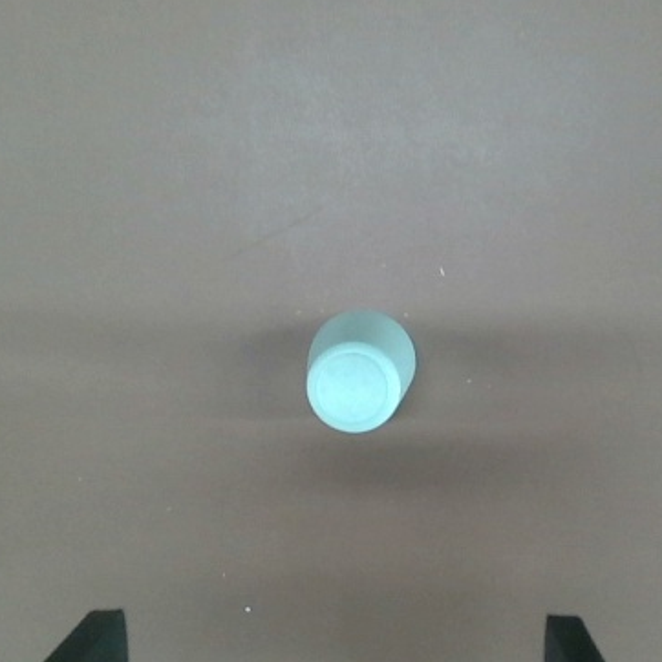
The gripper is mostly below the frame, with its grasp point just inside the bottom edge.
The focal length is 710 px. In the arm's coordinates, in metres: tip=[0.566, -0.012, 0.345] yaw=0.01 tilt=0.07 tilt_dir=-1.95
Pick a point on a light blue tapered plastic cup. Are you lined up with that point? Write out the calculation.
Light blue tapered plastic cup: pixel (363, 361)
Where the gripper would land: (380, 392)
Offset right in the picture ≈ -0.010 m
Offset up in the picture ≈ 0.020 m
Picture right, in the arm's axes = (cos(yaw), sin(yaw)) = (cos(0.01), sin(0.01)) = (1.000, 0.010)
Picture up, in the arm's axes = (-sin(yaw), cos(yaw)) = (-0.010, 1.000)
Move = offset right · picture right + offset up · picture up = -0.010 · (1.000, 0.010) + 0.020 · (-0.010, 1.000) = (-0.010, 0.020) m
Target = tip + move = (0.566, -0.012) + (-0.010, 0.020) = (0.556, 0.008) m
Distance to move = √((-0.010)² + 0.020²) = 0.022 m
Lined up (within 0.02 m)? 0.022 ≥ 0.02, so no
